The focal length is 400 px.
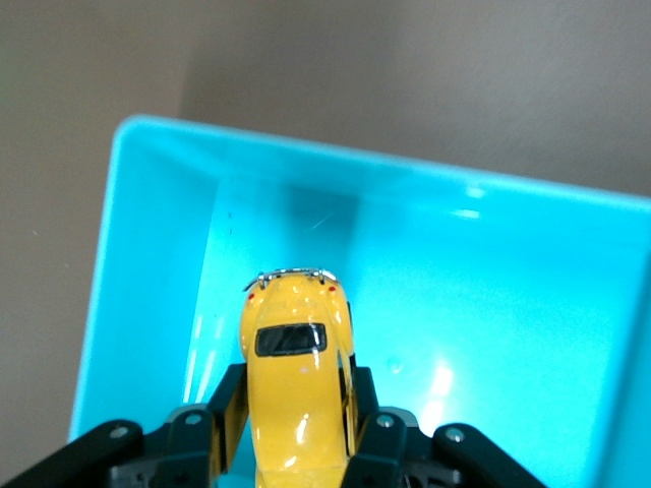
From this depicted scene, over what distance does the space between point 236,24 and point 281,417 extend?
0.267 metres

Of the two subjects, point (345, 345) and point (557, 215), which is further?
point (557, 215)

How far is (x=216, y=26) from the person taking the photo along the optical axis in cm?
28.3

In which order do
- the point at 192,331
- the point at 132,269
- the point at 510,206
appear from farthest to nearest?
the point at 192,331 → the point at 510,206 → the point at 132,269

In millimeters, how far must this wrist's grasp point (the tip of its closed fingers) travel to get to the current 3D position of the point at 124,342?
113

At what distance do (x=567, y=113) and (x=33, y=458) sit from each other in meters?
0.473

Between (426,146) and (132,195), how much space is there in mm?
183

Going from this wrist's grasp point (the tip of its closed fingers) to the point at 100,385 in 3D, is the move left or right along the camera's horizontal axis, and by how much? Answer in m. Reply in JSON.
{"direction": "left", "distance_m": 0.106}

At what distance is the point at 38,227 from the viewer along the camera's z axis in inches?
12.13

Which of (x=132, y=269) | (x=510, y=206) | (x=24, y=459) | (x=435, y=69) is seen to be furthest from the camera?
(x=24, y=459)

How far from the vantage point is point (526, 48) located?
10.03 inches

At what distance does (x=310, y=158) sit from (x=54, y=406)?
0.291 metres

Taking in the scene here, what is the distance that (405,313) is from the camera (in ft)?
0.886

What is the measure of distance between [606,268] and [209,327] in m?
0.274

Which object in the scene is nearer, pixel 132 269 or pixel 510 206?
pixel 132 269

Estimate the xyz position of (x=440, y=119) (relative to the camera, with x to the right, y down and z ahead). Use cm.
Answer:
(7.6, -8.5, 26.4)

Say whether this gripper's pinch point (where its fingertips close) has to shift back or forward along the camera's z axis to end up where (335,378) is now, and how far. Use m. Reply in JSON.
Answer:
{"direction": "back", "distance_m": 0.023}

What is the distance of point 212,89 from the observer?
0.285 metres

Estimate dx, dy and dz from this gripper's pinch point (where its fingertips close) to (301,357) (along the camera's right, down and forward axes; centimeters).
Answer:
(0.1, -2.0, -2.3)

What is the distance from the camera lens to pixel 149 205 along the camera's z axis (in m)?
0.213

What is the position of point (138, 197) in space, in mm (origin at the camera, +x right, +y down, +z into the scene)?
(-99, -25, 204)

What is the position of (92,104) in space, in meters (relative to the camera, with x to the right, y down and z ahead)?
(-0.181, -0.108, 0.299)

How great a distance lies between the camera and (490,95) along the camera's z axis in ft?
0.849

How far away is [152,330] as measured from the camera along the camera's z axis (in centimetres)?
23.9

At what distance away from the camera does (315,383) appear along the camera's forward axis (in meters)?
0.139

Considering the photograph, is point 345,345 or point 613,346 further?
point 613,346
